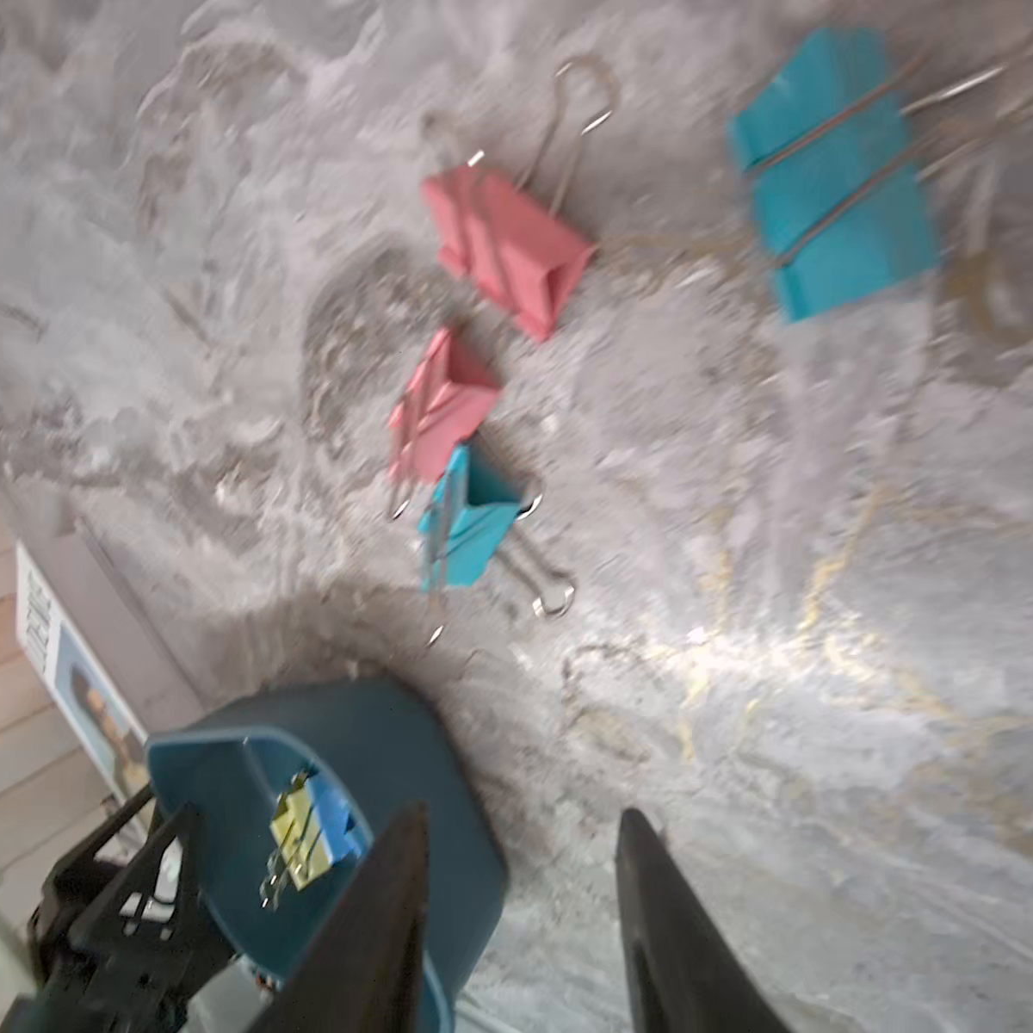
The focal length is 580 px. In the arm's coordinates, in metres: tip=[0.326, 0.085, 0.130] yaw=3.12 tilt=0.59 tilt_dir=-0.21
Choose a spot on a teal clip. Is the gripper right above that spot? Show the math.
Teal clip: at (488, 500)
Where the gripper would land: (727, 563)
Gap right in the picture ≈ -0.090 m
Gap up in the picture ≈ 0.005 m
Picture right, in the arm's axes = (cos(yaw), sin(yaw)) = (cos(3.12), sin(3.12)) = (-1.000, 0.022)
Picture up, in the arm's axes = (-sin(yaw), cos(yaw)) = (-0.022, -1.000)
Move = gap right × picture right + gap up × picture up = -0.090 × (-1.000, 0.022) + 0.005 × (-0.022, -1.000) = (0.090, -0.007) m
Target = tip + move = (0.326, 0.085) + (0.090, -0.007) = (0.416, 0.078) m
Length of the move = √(0.090² + (-0.007)²) = 0.090 m
Lined up (within 0.02 m)? 0.090 ≥ 0.02, so no
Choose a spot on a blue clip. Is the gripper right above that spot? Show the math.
Blue clip: at (838, 199)
Where the gripper would land: (727, 563)
Gap right in the picture ≈ 0.017 m
Gap up in the picture ≈ 0.097 m
Picture right, in the arm's axes = (cos(yaw), sin(yaw)) = (cos(3.12), sin(3.12)) = (-1.000, 0.022)
Picture up, in the arm's axes = (-sin(yaw), cos(yaw)) = (-0.022, -1.000)
Move = gap right × picture right + gap up × picture up = 0.017 × (-1.000, 0.022) + 0.097 × (-0.022, -1.000) = (-0.019, -0.097) m
Target = tip + move = (0.326, 0.085) + (-0.019, -0.097) = (0.307, -0.012) m
Length of the move = √((-0.019)² + (-0.097)²) = 0.099 m
Lined up (within 0.02 m)? 0.099 ≥ 0.02, so no
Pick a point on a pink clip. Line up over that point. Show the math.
Pink clip: at (454, 392)
Where the gripper would land: (727, 563)
Gap right in the picture ≈ -0.093 m
Gap up in the picture ≈ 0.046 m
Picture right, in the arm's axes = (cos(yaw), sin(yaw)) = (cos(3.12), sin(3.12)) = (-1.000, 0.022)
Picture up, in the arm's axes = (-sin(yaw), cos(yaw)) = (-0.022, -1.000)
Move = gap right × picture right + gap up × picture up = -0.093 × (-1.000, 0.022) + 0.046 × (-0.022, -1.000) = (0.092, -0.048) m
Target = tip + move = (0.326, 0.085) + (0.092, -0.048) = (0.418, 0.037) m
Length of the move = √(0.092² + (-0.048)²) = 0.104 m
Lined up before moving (within 0.02 m)? 0.104 ≥ 0.02, so no
